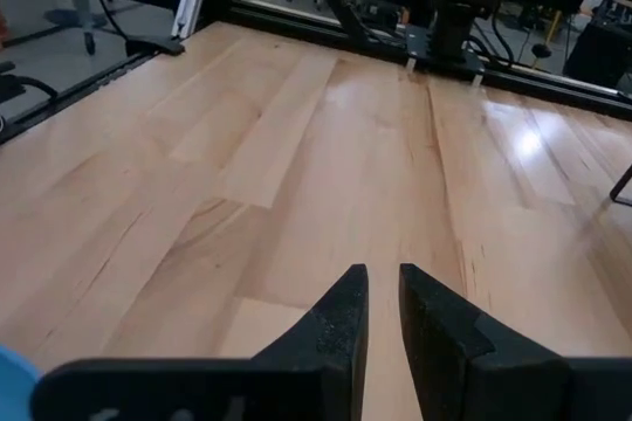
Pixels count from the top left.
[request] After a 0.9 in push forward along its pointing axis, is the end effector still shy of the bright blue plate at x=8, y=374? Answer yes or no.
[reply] no
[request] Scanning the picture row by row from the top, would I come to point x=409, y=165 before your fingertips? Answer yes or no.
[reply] Yes.
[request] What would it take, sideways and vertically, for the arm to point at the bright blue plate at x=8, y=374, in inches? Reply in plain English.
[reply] Translate 5.2 in left and 1.8 in down.
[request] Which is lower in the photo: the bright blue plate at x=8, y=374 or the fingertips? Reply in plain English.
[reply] In the photo, the bright blue plate at x=8, y=374 appears lower than the fingertips.
